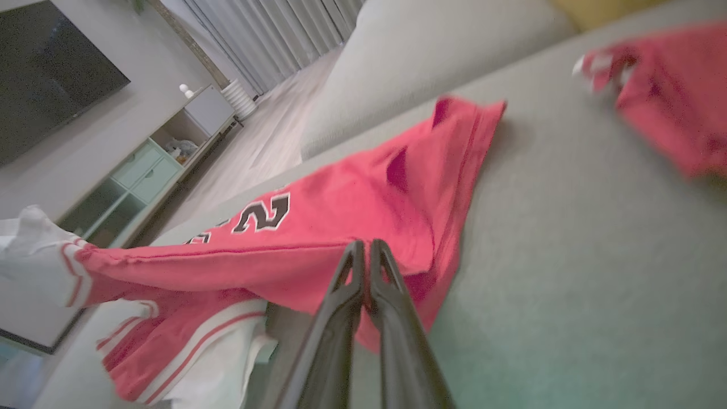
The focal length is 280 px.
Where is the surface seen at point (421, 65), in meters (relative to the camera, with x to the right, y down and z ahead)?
(0.103, -0.290, 0.498)

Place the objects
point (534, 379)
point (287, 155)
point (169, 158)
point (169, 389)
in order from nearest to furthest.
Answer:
point (534, 379), point (169, 389), point (287, 155), point (169, 158)

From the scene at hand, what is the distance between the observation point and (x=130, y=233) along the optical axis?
181.9 cm

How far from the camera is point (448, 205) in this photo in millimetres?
185

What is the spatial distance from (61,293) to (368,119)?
0.479 metres

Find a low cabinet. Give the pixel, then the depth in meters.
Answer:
[154,165], 2.027 meters

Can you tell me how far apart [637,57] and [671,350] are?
0.489ft

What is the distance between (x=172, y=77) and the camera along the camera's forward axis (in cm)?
267.5

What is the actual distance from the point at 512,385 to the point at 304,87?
2.932 metres

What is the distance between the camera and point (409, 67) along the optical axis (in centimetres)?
51.6

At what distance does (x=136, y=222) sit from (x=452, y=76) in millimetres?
2225

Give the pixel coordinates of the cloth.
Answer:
[318, 267]

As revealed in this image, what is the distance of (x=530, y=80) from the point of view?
263mm

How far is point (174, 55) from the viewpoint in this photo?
2.752m

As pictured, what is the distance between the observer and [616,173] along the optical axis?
0.157 meters

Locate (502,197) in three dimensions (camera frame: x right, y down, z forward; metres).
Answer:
(0.092, -0.019, 0.186)

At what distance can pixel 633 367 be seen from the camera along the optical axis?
0.353 feet

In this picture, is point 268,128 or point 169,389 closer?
point 169,389

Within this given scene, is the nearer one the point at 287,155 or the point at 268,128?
the point at 287,155
